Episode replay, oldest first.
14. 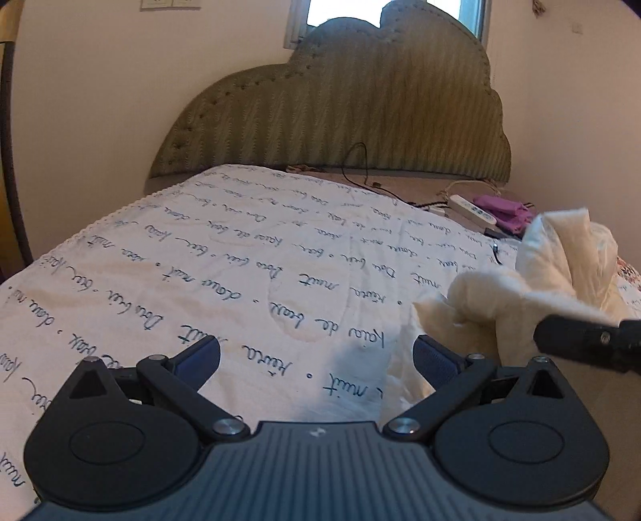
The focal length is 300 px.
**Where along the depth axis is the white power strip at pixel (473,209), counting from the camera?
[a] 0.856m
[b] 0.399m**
[a]

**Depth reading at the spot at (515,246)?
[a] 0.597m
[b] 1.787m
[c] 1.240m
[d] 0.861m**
[a]

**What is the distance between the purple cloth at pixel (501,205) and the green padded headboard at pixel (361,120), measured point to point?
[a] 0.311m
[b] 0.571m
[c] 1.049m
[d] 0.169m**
[b]

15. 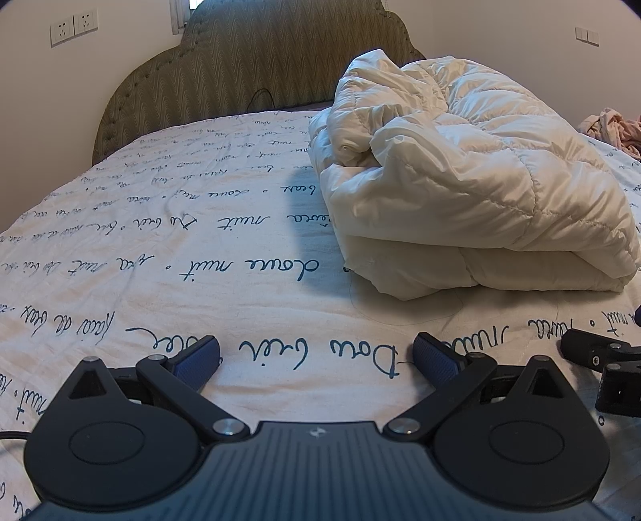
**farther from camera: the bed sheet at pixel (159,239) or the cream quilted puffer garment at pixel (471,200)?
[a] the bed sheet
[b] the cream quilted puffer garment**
[a]

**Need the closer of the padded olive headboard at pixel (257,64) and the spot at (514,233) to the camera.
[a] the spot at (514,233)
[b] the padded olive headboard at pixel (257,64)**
[a]

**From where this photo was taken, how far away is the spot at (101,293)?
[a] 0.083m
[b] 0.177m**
[b]

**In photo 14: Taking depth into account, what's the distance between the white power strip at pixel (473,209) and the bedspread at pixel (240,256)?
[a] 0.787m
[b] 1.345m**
[a]

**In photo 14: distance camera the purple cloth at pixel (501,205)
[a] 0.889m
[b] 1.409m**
[a]

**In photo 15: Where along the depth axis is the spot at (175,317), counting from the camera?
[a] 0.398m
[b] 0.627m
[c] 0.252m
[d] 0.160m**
[d]

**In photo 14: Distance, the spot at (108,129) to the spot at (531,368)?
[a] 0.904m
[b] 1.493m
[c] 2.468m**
[a]

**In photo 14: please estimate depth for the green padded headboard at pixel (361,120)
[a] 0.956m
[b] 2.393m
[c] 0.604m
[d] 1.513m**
[a]

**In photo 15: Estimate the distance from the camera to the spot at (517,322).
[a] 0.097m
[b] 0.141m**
[b]

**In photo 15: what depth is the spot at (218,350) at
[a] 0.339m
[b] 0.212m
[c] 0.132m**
[c]

